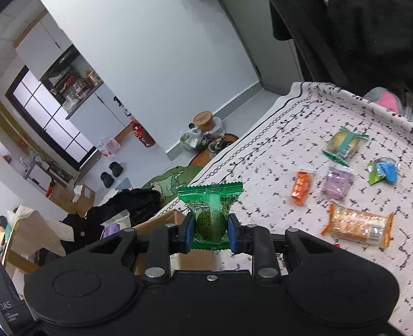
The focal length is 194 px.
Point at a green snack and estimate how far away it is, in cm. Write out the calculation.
Position in the image: (210, 214)
Edge pixels: (209, 185), (214, 250)
Apparent size = √((214 − 209)² + (250 − 185)²) = 65 px
Real size ≈ 4.8 cm
Distance from the camera = focal length × real size ÷ apparent size = 194 × 4.8 ÷ 65 = 14.3 cm
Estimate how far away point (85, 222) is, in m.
1.16
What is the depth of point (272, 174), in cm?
33.2
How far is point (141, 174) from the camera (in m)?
1.49
